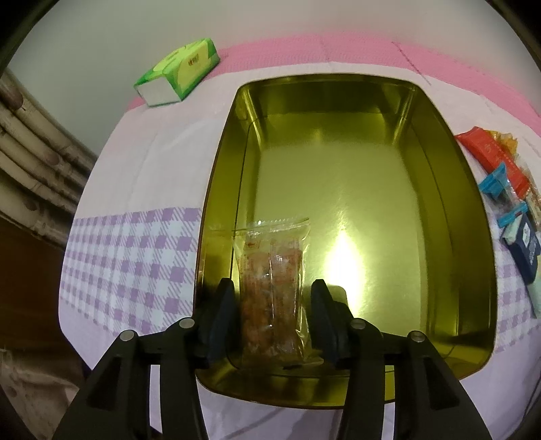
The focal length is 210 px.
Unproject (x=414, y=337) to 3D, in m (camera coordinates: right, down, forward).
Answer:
(0.061, 0.046, 0.065)

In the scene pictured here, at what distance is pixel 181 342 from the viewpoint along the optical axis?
69mm

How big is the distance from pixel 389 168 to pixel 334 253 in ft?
0.340

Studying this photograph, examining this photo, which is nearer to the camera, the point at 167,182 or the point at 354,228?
the point at 354,228

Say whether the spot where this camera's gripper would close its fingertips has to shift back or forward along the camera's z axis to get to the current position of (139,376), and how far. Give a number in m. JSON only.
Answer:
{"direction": "back", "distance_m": 0.078}

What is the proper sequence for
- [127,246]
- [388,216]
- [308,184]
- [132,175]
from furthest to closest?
[132,175]
[127,246]
[308,184]
[388,216]

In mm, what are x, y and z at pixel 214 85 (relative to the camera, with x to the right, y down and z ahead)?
(-97, -246, 283)

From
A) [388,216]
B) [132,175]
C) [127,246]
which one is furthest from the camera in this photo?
[132,175]

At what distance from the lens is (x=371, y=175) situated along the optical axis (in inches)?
6.99

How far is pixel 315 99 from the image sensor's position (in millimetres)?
187

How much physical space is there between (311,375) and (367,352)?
9.5 cm

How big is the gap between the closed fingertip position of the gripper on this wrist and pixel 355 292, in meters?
0.072

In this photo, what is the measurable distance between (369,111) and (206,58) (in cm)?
32.6

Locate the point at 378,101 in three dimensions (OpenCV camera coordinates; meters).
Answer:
(0.118, -0.142, 0.174)

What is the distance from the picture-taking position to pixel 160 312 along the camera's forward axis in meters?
0.180

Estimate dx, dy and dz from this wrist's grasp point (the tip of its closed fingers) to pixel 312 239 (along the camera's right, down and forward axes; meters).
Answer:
(0.035, -0.027, 0.041)

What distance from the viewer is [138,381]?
0.050 m

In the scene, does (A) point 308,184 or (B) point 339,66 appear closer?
(A) point 308,184

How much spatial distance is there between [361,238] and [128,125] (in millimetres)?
464

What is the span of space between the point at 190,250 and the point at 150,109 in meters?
0.327

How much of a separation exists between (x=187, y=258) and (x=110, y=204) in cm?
18.9

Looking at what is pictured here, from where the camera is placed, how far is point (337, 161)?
0.617 ft

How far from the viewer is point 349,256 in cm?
16.1

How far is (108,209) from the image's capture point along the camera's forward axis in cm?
24.7

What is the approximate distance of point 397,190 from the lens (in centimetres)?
16.8

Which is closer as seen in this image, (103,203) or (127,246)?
(127,246)

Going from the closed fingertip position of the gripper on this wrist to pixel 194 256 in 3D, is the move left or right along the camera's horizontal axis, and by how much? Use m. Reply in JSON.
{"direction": "left", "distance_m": 0.074}
